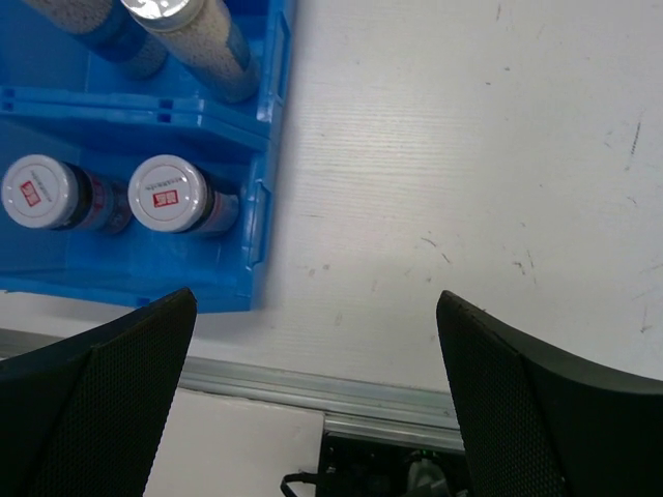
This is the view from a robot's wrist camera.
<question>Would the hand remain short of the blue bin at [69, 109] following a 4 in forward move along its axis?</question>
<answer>Yep.</answer>
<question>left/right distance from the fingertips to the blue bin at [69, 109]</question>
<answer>I'd say 7.8 in left.</answer>
